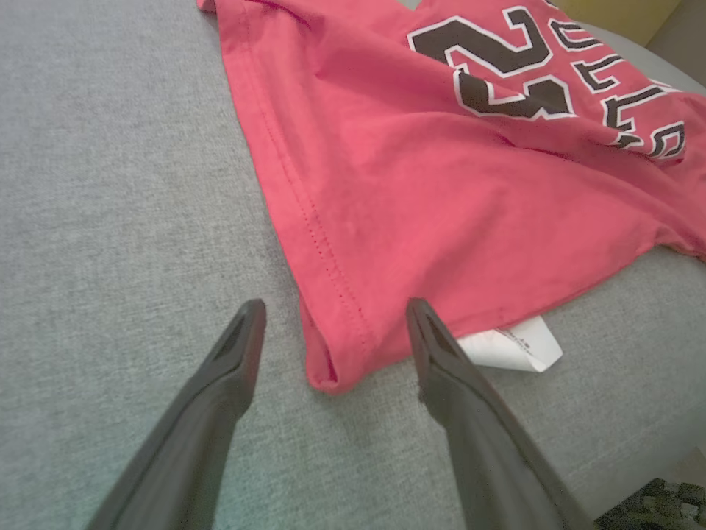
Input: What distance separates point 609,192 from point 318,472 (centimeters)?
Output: 22.2 centimeters
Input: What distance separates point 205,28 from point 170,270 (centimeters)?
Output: 18.1 centimeters
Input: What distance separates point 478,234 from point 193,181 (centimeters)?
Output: 13.1 centimeters
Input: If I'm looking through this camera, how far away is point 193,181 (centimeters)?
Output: 15.2 centimeters
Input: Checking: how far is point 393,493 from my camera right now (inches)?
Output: 4.6 inches
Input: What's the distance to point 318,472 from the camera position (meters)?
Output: 0.112 meters
